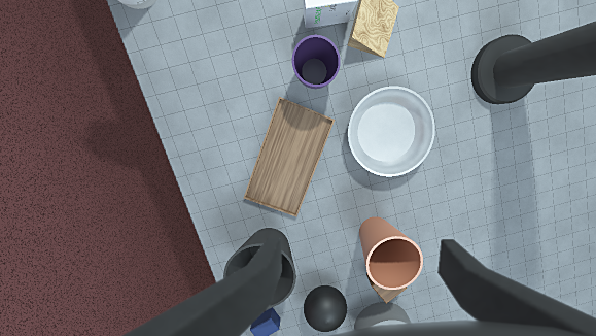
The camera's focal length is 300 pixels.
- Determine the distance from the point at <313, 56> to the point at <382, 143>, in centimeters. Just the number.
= 15.2
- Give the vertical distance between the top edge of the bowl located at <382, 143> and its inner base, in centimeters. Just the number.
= 2.8
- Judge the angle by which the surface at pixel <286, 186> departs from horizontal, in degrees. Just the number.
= 0
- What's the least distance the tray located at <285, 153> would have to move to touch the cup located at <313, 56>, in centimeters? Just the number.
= 2.7
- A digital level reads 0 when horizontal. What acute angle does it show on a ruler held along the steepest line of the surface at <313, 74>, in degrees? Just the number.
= 0
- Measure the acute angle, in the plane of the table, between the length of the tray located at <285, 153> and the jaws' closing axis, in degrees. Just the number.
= 68
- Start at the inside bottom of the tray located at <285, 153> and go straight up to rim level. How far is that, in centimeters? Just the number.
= 0.8
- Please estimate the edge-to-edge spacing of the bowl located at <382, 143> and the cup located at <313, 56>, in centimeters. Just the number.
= 4.5
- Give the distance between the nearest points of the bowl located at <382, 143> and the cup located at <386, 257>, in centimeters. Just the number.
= 6.6
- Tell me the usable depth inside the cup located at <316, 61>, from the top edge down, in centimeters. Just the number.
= 7.3
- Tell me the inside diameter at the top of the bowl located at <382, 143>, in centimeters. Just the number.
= 11.4
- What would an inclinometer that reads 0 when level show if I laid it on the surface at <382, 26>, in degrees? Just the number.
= 39
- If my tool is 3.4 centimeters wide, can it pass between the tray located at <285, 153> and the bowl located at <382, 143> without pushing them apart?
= No.
